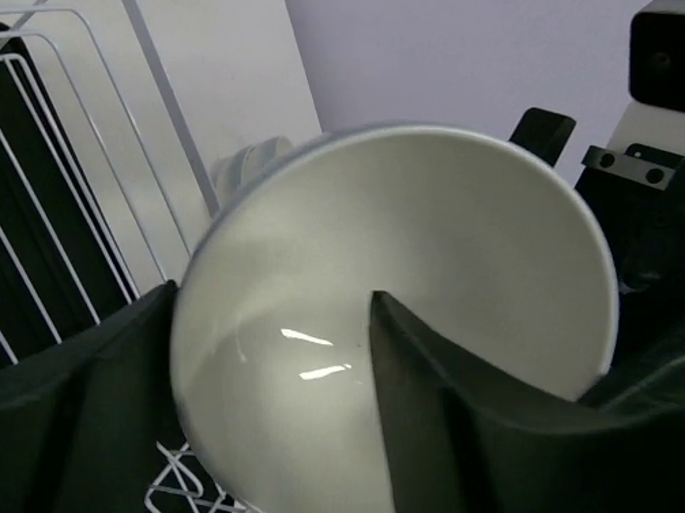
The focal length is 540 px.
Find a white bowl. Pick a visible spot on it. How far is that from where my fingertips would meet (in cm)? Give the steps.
Where the fingertips would meet: pixel (273, 299), depth ≈ 14.9 cm
White bowl: pixel (443, 218), depth ≈ 14.1 cm
Ahead = object depth - fingertip depth = 14.1 - 14.9 = -0.8 cm
Right of the fingertips ≈ 4.5 cm
Down from the fingertips ≈ -2.2 cm
Distance = √(ahead² + right² + down²) = √((-0.8)² + 4.5² + (-2.2)²) = 5.1 cm
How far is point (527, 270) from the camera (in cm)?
14.2
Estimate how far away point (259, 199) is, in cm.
12.3
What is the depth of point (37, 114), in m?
0.352
